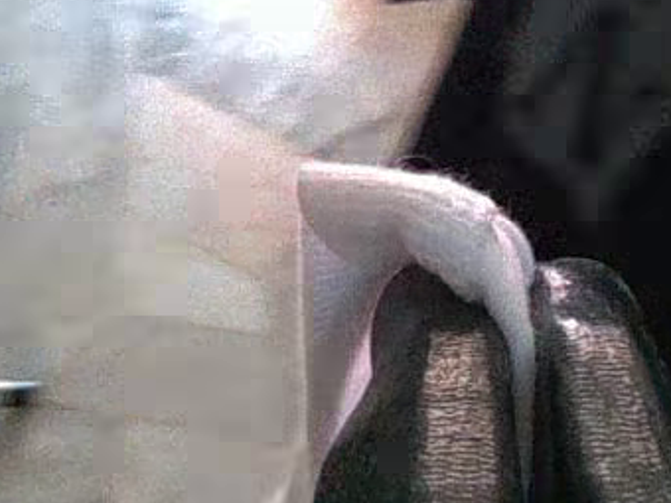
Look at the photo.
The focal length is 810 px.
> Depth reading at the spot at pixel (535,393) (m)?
0.069 m
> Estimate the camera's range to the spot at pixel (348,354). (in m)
0.105 m
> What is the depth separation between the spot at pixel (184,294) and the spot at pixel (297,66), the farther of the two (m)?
0.221 m
